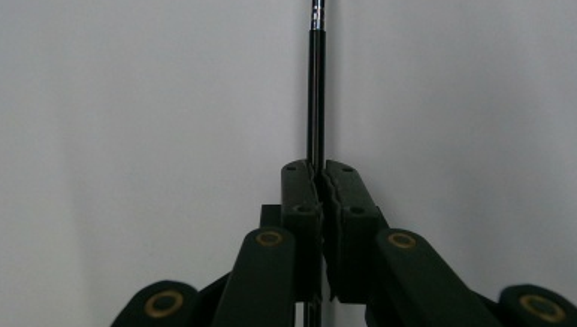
### Looking at this photo, is the spot at (308, 212) or the spot at (91, 256) farther from where the picture was taken?
The spot at (91, 256).

### quick q: the spot at (127, 69) farther from cam than the spot at (338, 176)?
Yes.

### Which has the lower depth value, the spot at (474, 238) or the spot at (39, 15)?
The spot at (474, 238).

